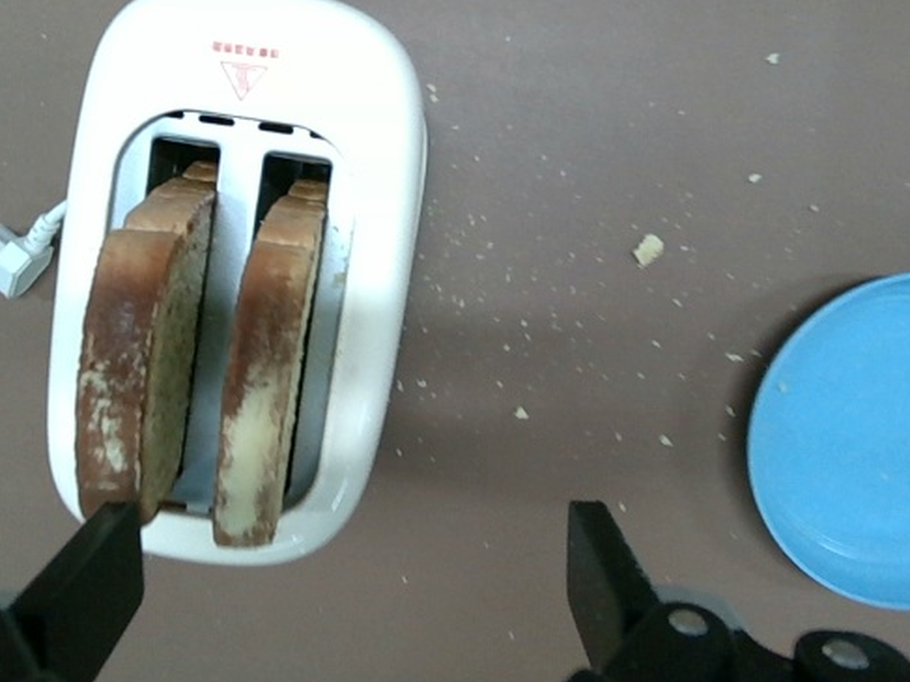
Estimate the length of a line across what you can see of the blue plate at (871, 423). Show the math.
Real size ≈ 18.9 cm
Opposite edges: (870, 283), (870, 602)
Size in the image = 602 − 283 = 319 px
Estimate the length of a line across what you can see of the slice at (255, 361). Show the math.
Real size ≈ 2.0 cm
Opposite edges: (230, 358), (302, 368)
Size in the image = √((302 − 230)² + (368 − 358)²) = 73 px
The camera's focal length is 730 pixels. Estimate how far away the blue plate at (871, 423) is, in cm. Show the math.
Depth = focal length × real size / size in the image = 730 × 18.9 / 319 = 43.3 cm
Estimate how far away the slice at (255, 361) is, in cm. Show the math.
Depth = focal length × real size / size in the image = 730 × 2.0 / 73 = 20.0 cm
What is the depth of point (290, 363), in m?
0.198
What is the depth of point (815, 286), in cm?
42.6
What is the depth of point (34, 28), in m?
0.416
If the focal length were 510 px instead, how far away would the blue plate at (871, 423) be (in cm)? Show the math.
Depth = focal length × real size / size in the image = 510 × 18.9 / 319 = 30.2 cm
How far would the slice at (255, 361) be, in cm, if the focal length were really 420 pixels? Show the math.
Depth = focal length × real size / size in the image = 420 × 2.0 / 73 = 11.5 cm
